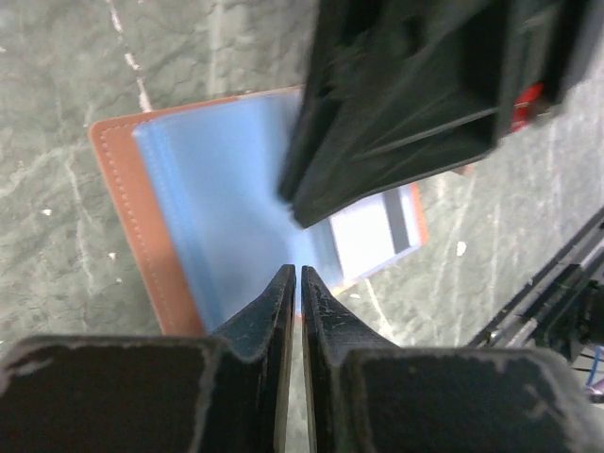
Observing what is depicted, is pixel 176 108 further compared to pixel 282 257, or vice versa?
pixel 282 257

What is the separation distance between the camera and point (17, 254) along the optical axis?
11.8cm

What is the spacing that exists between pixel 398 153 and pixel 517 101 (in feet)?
0.134

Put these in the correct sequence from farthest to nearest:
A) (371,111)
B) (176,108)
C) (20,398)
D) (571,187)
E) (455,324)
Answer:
(571,187), (455,324), (176,108), (371,111), (20,398)

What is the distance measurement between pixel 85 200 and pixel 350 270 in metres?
0.117

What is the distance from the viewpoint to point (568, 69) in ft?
0.348

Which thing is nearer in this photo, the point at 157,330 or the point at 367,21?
the point at 367,21

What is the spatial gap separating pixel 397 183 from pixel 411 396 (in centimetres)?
11.3

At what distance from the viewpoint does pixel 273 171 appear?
156mm

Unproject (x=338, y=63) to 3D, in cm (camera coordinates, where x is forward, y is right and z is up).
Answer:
(11.5, 1.2, 5.2)

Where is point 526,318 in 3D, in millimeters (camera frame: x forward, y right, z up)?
(336, 206, -82)

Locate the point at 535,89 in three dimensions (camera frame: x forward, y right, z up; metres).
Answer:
(0.116, 0.074, 0.044)

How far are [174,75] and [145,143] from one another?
3.4cm

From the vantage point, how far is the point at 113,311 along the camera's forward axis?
135 mm

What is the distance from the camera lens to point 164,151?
129 millimetres

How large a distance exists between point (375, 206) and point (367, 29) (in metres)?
0.093

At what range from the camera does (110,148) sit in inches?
4.81

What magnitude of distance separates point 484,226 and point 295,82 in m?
0.187

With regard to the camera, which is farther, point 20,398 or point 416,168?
point 416,168

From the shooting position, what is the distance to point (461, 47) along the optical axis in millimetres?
108

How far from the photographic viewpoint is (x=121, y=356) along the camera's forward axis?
3.8 centimetres

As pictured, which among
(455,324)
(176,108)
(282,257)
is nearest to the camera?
(176,108)

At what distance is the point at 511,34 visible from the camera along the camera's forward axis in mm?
92
